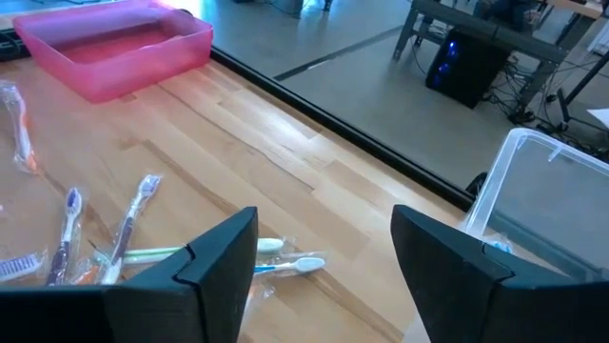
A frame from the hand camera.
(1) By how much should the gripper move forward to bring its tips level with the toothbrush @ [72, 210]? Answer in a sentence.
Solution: To be level with the toothbrush @ [72, 210], the gripper must still advance 193 mm.
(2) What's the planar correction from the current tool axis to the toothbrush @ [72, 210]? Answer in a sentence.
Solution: To line the gripper up with the toothbrush @ [72, 210] in its own frame, it should move 255 mm to the left and 100 mm down.
